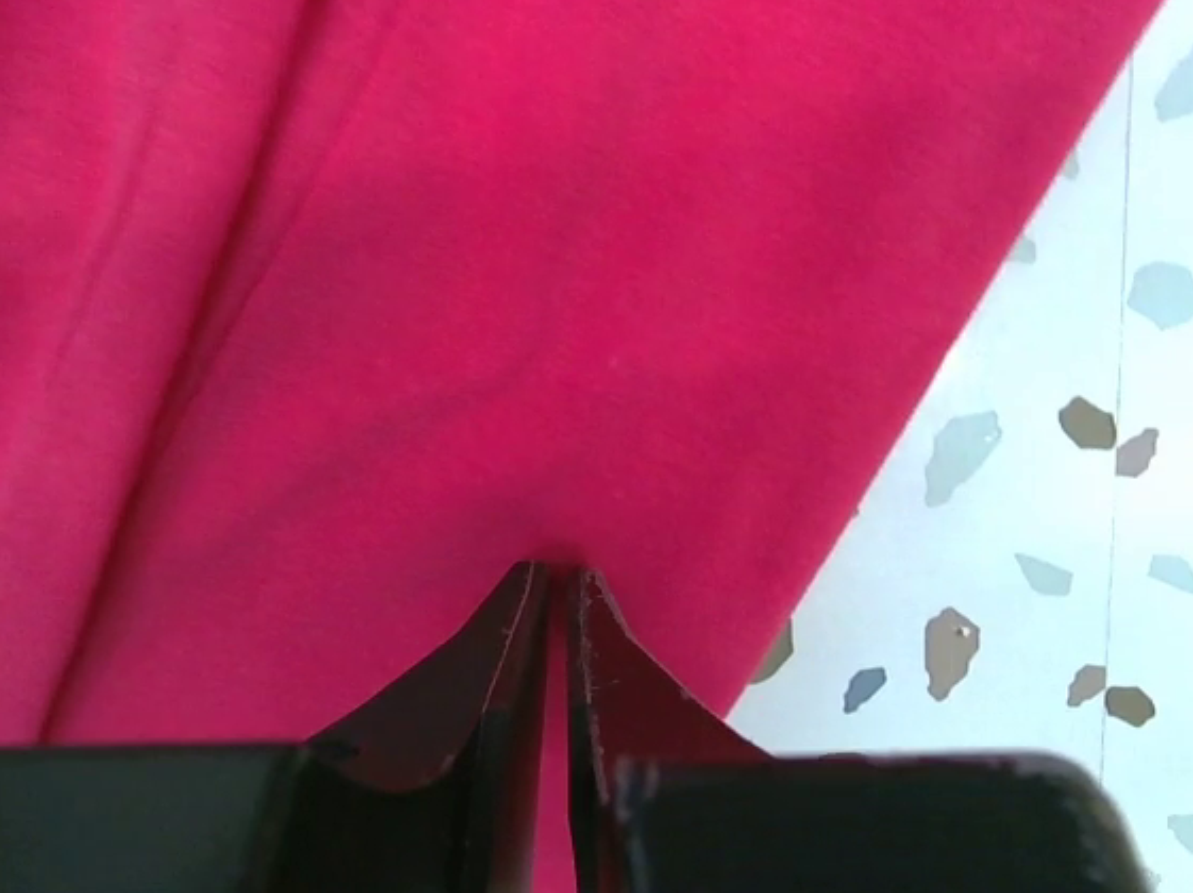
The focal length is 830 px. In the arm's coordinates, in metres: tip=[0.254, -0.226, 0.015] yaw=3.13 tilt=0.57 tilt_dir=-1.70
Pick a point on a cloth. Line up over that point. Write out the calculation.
Cloth: pixel (360, 271)
Where the gripper would land: (556, 573)
Gap right in the picture ≈ -0.032 m
Gap up in the picture ≈ 0.055 m
Picture right, in the arm's axes = (cos(yaw), sin(yaw)) = (cos(3.13), sin(3.13)) = (-1.000, 0.012)
Picture up, in the arm's axes = (-sin(yaw), cos(yaw)) = (-0.012, -1.000)
Move = gap right × picture right + gap up × picture up = -0.032 × (-1.000, 0.012) + 0.055 × (-0.012, -1.000) = (0.031, -0.055) m
Target = tip + move = (0.254, -0.226) + (0.031, -0.055) = (0.285, -0.281) m
Length of the move = √(0.031² + (-0.055)²) = 0.063 m
Already lined up (within 0.02 m)? 0.063 ≥ 0.02, so no
